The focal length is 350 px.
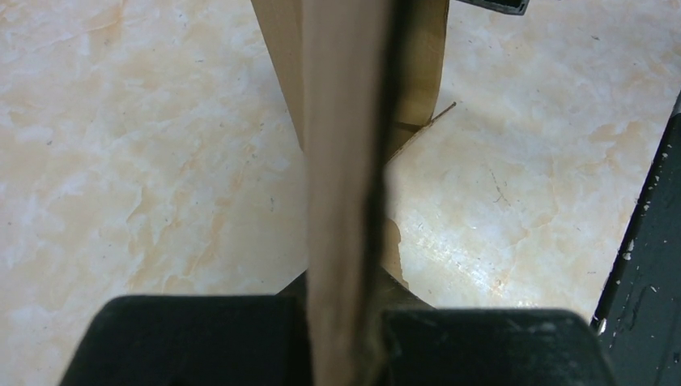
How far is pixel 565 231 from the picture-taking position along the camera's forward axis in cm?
25.5

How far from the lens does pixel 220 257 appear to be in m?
0.241

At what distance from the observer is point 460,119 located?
0.942 feet

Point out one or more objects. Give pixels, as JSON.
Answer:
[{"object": "panel", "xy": [342, 161]}]

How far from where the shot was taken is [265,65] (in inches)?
11.83

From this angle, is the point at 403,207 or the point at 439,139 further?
the point at 439,139

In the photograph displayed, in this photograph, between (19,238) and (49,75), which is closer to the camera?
(19,238)

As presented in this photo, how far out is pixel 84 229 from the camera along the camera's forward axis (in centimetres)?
24.5

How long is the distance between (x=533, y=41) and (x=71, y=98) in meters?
0.403

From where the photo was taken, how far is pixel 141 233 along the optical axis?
24.5 centimetres

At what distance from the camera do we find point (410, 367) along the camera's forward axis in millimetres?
30

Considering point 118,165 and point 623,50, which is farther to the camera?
point 623,50

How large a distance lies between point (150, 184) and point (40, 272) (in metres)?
0.088

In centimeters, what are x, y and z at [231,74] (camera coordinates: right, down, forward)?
(-9.1, -10.0, 29.6)

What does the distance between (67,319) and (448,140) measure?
0.293 m

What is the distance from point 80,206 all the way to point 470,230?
0.281 metres

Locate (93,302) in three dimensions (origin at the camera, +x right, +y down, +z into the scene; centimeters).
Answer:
(-16.1, 7.1, 22.8)

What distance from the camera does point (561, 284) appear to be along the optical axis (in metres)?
0.241
